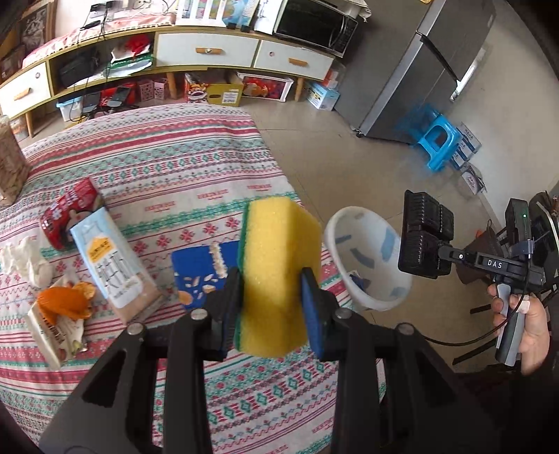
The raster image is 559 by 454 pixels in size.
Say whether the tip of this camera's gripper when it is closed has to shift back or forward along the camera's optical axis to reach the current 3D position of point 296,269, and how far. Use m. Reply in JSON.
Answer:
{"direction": "back", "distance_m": 0.024}

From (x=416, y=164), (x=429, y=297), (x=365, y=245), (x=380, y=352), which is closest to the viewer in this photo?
(x=380, y=352)

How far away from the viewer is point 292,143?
95.4 cm

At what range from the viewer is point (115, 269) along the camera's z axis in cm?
15.0

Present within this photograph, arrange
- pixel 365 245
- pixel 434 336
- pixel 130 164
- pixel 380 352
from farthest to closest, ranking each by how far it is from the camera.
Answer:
pixel 434 336 → pixel 365 245 → pixel 130 164 → pixel 380 352

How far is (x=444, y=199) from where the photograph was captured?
1250 millimetres

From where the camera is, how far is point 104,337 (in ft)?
0.457

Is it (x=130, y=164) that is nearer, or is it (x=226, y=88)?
(x=130, y=164)

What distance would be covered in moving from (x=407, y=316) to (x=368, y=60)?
1.361 meters

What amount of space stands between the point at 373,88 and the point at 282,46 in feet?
1.913

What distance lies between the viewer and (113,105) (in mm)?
639

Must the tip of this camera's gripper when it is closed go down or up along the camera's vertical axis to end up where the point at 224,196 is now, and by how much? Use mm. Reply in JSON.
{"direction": "up", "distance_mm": 65}

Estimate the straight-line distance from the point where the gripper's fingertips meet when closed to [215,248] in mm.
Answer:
94

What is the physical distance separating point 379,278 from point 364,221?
0.408ft

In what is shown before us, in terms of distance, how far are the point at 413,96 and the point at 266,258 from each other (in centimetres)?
148.7

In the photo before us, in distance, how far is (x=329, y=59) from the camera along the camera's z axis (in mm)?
959

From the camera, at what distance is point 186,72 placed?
808mm

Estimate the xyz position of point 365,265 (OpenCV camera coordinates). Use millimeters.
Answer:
(208, 100, 431)

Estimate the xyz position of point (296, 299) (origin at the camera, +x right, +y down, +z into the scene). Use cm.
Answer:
(1.3, 4.0, 10.4)

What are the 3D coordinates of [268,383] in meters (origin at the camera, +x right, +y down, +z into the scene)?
(-0.002, 0.158, 0.165)

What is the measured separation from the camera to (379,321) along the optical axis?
58.6cm

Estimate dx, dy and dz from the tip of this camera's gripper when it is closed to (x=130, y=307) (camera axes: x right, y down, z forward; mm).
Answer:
(-116, 38, 9)

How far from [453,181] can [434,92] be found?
1.127 meters

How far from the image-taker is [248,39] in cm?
73.6

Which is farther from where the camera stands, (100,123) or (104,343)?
(100,123)

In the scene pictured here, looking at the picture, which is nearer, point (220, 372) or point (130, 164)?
point (220, 372)

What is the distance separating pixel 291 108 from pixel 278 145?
1.435ft
